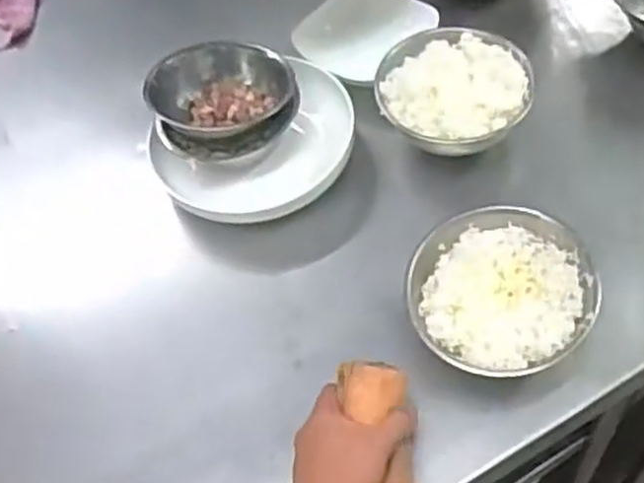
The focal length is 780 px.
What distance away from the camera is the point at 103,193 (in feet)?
3.091

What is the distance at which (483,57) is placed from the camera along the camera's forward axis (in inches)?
33.52

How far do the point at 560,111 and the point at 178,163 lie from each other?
1.441ft

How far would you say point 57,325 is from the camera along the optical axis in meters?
0.829

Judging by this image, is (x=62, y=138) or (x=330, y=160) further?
(x=62, y=138)

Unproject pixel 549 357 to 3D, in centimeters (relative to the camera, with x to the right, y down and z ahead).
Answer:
(20.4, 10.4, 68.3)

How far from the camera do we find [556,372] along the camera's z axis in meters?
0.703

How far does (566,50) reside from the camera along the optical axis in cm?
98.5

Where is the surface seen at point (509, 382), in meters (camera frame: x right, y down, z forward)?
(0.173, 0.131, 0.710)

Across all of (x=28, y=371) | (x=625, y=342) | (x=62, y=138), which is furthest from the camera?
(x=62, y=138)

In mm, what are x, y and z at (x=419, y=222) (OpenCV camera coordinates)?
(107, -21, 849)

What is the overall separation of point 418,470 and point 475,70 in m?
0.428

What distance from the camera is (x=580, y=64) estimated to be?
0.965 m

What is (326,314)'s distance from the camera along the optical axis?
31.20 inches

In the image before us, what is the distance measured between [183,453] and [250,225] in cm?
25.3

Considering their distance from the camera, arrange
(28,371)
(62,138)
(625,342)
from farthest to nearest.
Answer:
(62,138) > (28,371) > (625,342)

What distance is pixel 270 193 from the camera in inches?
33.00

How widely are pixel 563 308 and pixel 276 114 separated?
1.231 ft

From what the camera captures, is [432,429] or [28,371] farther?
[28,371]

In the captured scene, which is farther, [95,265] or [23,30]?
[23,30]

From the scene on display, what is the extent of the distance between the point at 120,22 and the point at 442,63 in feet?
1.602

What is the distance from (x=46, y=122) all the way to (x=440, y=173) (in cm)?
49.8

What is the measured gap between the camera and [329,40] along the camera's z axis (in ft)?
3.093
